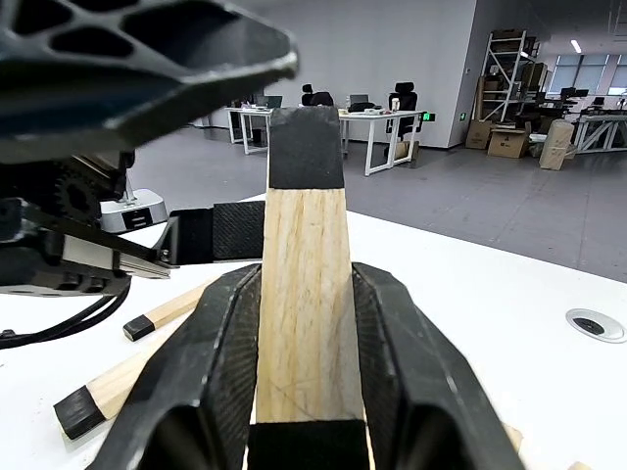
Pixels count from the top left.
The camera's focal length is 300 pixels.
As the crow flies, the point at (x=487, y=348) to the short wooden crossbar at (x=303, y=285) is 12.0in.
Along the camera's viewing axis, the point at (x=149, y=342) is 12.9in out.
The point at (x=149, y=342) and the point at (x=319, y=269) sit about 12.2in from each other.
